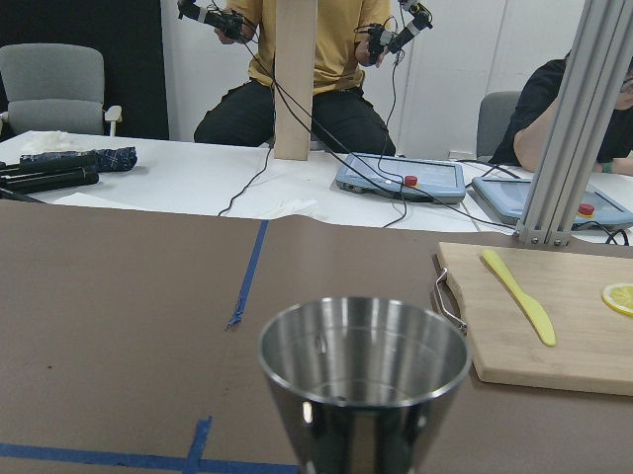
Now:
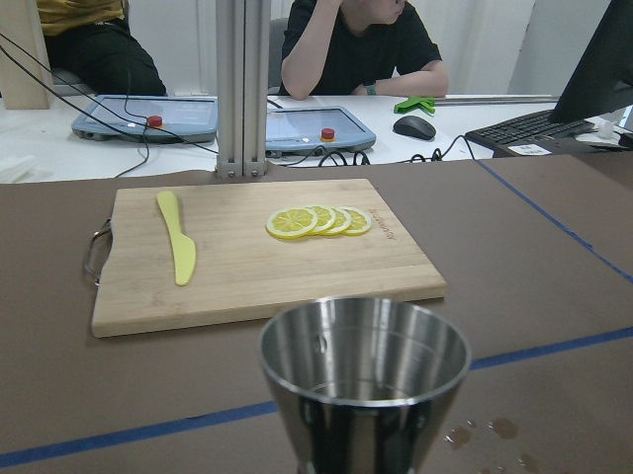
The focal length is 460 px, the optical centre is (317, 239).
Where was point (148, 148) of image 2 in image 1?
[405, 205]
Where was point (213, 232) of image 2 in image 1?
[551, 297]
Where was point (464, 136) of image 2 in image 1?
out of view
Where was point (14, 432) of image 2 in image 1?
[447, 457]
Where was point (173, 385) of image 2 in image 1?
[578, 446]
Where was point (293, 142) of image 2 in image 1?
hidden
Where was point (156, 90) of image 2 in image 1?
[389, 151]
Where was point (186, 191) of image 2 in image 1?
[503, 252]
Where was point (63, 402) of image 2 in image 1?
[479, 438]
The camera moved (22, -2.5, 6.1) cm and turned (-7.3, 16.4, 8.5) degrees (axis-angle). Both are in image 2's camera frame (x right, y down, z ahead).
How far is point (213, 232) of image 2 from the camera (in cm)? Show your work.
In image 1: (551, 297)
Lens distortion: small
Corrected for the turn = (551, 297) rotated by (7.3, -16.4, -8.5) degrees = (404, 213)
Shift in x = 404 - 213 = 191 px
Pixels from centre = 404 - 317 = 87 px
Depth = (focal length × move right - pixels from centre × move ahead) / shift = (460 × 22 - 87 × 6.1) / 191 = (10120 - 530.7) / 191 = 9589.3 / 191 = 50.2 cm
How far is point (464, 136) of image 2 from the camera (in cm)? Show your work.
In image 1: out of view, so can't triangulate
Estimated depth ≈ 114.5 cm
